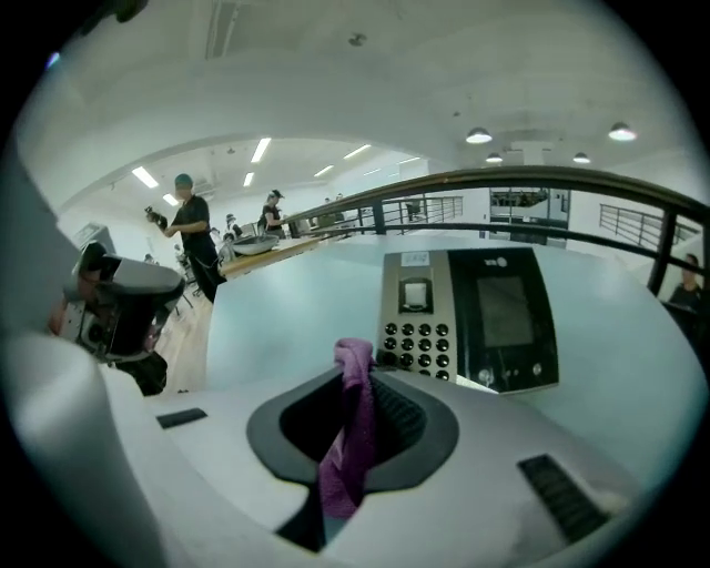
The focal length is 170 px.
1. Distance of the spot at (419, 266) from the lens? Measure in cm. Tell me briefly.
Roughly 15.1 centimetres from the viewpoint.
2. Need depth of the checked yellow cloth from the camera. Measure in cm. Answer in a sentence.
There isn't a checked yellow cloth in this view.
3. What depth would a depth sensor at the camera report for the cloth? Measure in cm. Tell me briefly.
Maybe 8.0 centimetres.
